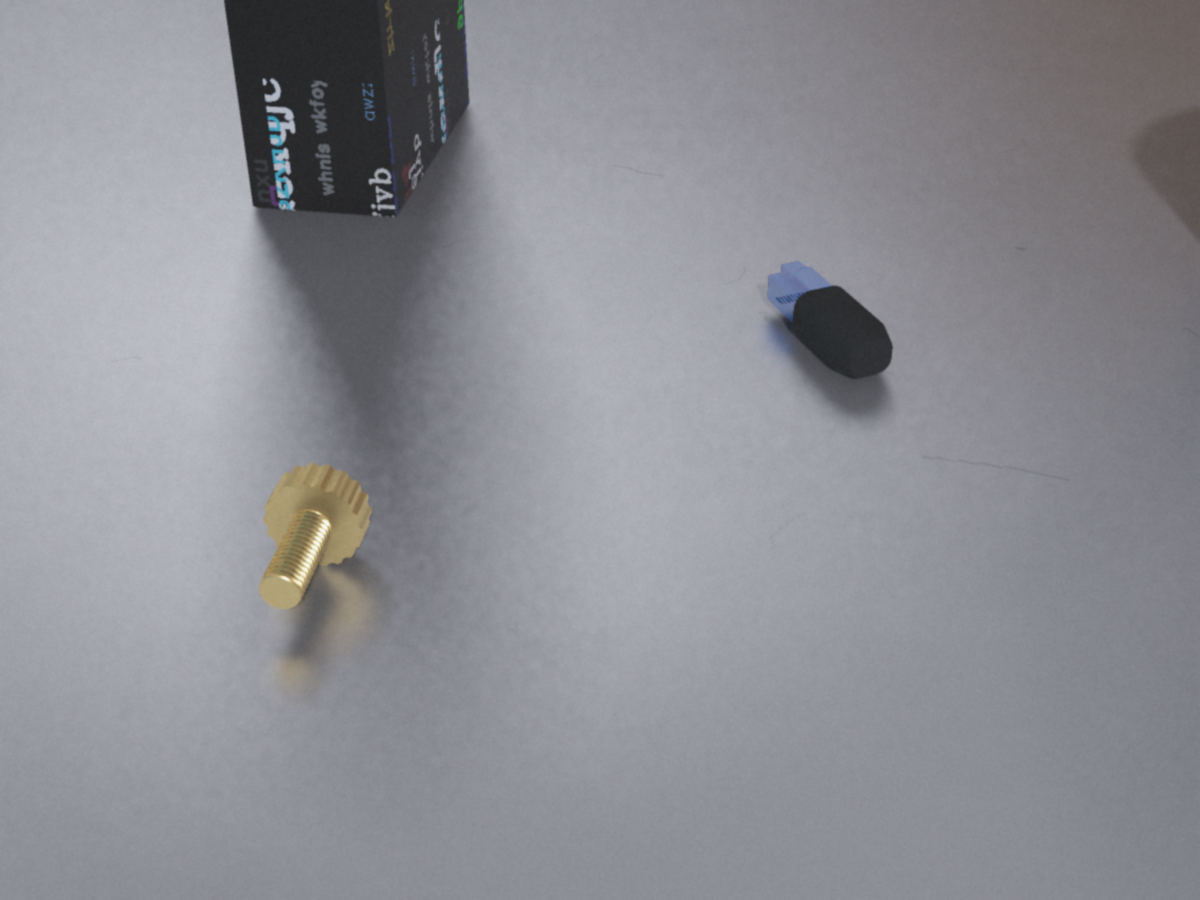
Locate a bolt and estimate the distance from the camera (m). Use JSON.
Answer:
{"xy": [310, 528], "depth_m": 0.288}

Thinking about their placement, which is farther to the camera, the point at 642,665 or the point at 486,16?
the point at 486,16

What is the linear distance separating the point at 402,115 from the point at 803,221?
11.3 cm

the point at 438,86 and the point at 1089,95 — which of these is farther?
the point at 1089,95

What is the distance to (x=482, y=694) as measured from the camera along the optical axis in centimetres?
26.9

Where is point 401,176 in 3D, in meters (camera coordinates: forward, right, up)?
(0.430, -0.055, 0.075)

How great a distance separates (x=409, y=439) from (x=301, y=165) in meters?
0.122

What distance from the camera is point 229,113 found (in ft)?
1.620

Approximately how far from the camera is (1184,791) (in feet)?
0.818

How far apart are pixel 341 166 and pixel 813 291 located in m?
0.138

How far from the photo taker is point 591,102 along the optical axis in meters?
0.500

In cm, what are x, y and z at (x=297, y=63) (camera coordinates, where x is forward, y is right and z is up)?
(40.8, -7.9, 10.1)

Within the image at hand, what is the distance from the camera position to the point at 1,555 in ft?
0.994

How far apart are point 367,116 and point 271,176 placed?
3.5 cm

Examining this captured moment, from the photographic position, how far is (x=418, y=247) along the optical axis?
0.414 meters

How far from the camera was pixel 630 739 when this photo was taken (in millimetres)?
260

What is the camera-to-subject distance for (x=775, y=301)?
14.91 inches

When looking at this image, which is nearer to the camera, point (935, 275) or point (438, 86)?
point (935, 275)
